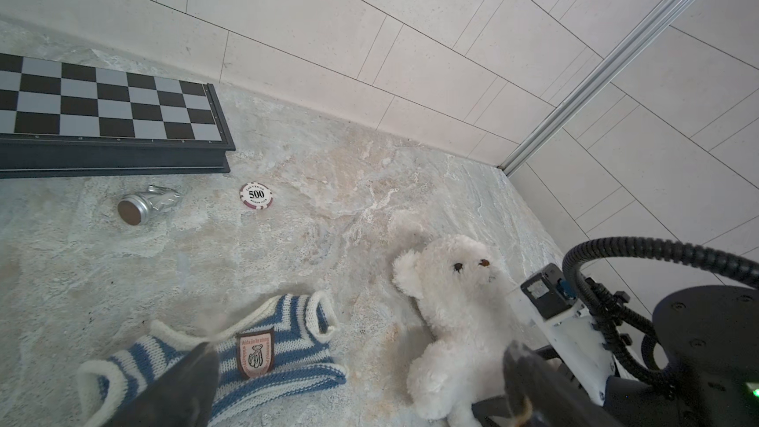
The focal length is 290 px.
(1) how far do I still have to push forward to be even with the poker chip
(A) 7.1 cm
(B) 13.8 cm
(C) 26.7 cm
(D) 3.7 cm
Solution: C
(2) Tell me how far into the scene the teddy bear sits, measured from the camera.
(A) 32.7 cm
(B) 15.7 cm
(C) 3.6 cm
(D) 7.5 cm
Solution: A
(3) Do I correct left or right to get aligned with the blue-and-white striped shirt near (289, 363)?
(A) right
(B) left
Solution: B
